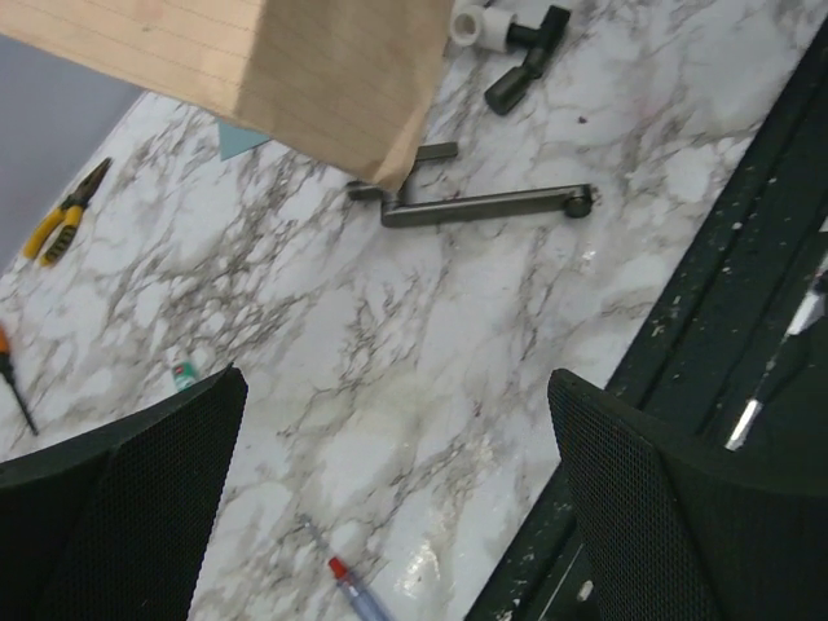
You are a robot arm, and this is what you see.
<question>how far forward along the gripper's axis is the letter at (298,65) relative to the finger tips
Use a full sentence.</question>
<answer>Counting only the direction the gripper points, the letter at (298,65) is ahead of the jaw tips by 0.079 m.</answer>
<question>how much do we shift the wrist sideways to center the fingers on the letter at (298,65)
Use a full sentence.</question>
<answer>I need to move sideways to line up with the letter at (298,65), and the move is 0.030 m left.</answer>
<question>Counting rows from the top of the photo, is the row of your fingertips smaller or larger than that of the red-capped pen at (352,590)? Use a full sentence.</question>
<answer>The row number is smaller for the fingertips.</answer>
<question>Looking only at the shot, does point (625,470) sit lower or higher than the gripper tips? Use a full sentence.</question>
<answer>Point (625,470) is lower in the shot.</answer>
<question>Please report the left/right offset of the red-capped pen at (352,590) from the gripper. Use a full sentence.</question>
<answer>The side offset from the fingertips to the red-capped pen at (352,590) works out to 0.045 m left.</answer>
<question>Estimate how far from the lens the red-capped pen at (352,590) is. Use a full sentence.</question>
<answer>In camera coordinates, the red-capped pen at (352,590) has a depth of 0.392 m.</answer>
